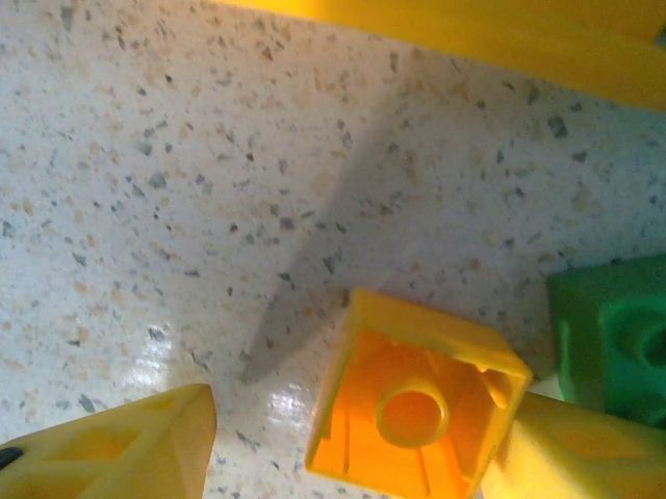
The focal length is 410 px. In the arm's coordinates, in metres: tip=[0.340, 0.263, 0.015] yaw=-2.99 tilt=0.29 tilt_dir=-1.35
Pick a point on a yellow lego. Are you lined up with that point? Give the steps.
Yellow lego: pixel (416, 411)
Going straight down, the gripper lands at: (340, 404)
Error right in the picture ≈ 0.015 m
Error up in the picture ≈ 0.006 m
Picture right, in the arm's axes = (cos(yaw), sin(yaw)) = (cos(-2.99), sin(-2.99)) = (-0.989, -0.151)
Picture up, in the arm's axes = (-sin(yaw), cos(yaw)) = (0.151, -0.989)
Move = error right * picture right + error up * picture up = 0.015 * (-0.989, -0.151) + 0.006 * (0.151, -0.989) = (-0.014, -0.008) m
Goal = tip + move = (0.340, 0.263) + (-0.014, -0.008) = (0.326, 0.255) m
Distance to move = sqrt((-0.014)^2 + (-0.008)^2) = 0.016 m
Lined up (within 0.02 m)? 0.016 < 0.02, so yes
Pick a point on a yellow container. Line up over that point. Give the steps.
Yellow container: pixel (467, 30)
Going straight down, the gripper lands at: (340, 404)
Error right in the picture ≈ 0.017 m
Error up in the picture ≈ 0.068 m
Picture right, in the arm's axes = (cos(yaw), sin(yaw)) = (cos(-2.99), sin(-2.99)) = (-0.989, -0.151)
Picture up, in the arm's axes = (-sin(yaw), cos(yaw)) = (0.151, -0.989)
Move = error right * picture right + error up * picture up = 0.017 * (-0.989, -0.151) + 0.068 * (0.151, -0.989) = (-0.007, -0.070) m
Goal = tip + move = (0.340, 0.263) + (-0.007, -0.070) = (0.333, 0.193) m
Distance to move = sqrt((-0.007)^2 + (-0.070)^2) = 0.070 m
Lined up before moving (within 0.02 m)? 0.070 >= 0.02, so no
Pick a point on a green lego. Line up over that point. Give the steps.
Green lego: pixel (614, 333)
Going straight down, the gripper lands at: (340, 404)
Error right in the picture ≈ 0.050 m
Error up in the picture ≈ 0.023 m
Picture right, in the arm's axes = (cos(yaw), sin(yaw)) = (cos(-2.99), sin(-2.99)) = (-0.989, -0.151)
Picture up, in the arm's axes = (-sin(yaw), cos(yaw)) = (0.151, -0.989)
Move = error right * picture right + error up * picture up = 0.050 * (-0.989, -0.151) + 0.023 * (0.151, -0.989) = (-0.046, -0.030) m
Goal = tip + move = (0.340, 0.263) + (-0.046, -0.030) = (0.294, 0.233) m
Distance to move = sqrt((-0.046)^2 + (-0.030)^2) = 0.055 m
Lined up before moving (within 0.02 m)? 0.055 >= 0.02, so no
